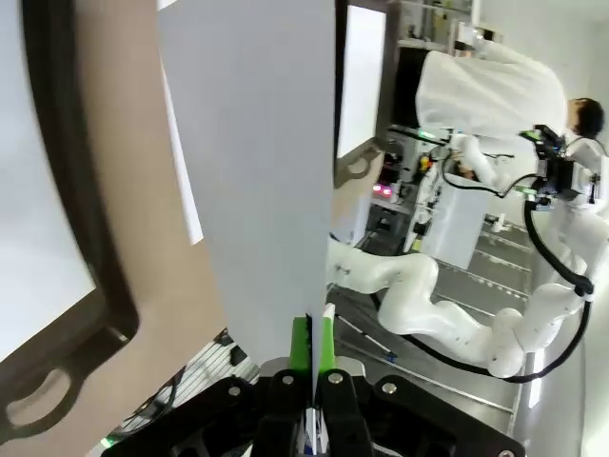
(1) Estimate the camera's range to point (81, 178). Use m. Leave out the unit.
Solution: 0.225
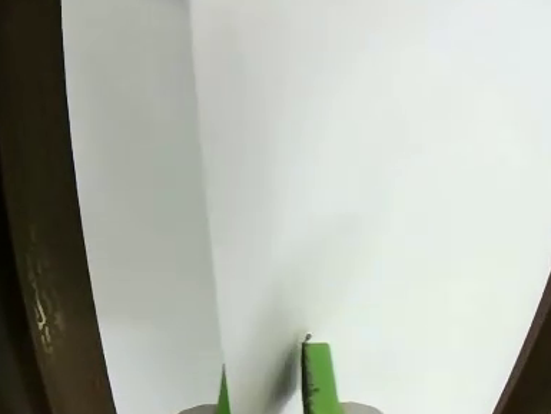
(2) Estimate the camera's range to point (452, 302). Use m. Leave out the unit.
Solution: 0.225
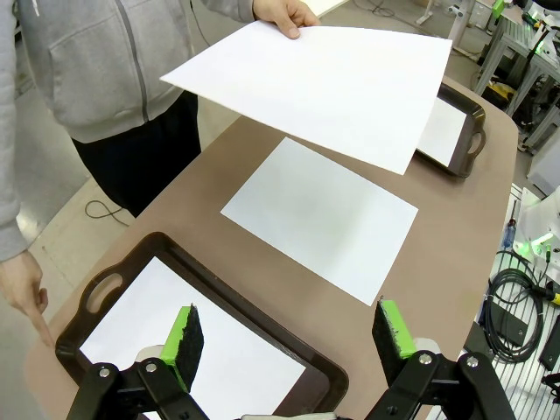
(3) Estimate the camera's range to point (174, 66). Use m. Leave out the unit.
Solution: 0.510
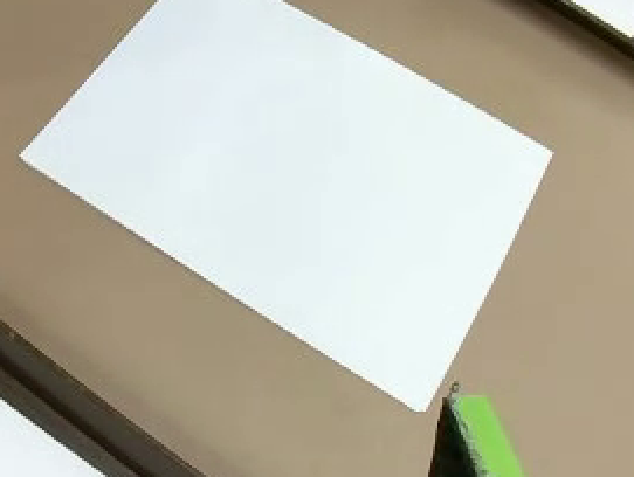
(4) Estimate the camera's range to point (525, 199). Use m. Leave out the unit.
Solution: 0.575
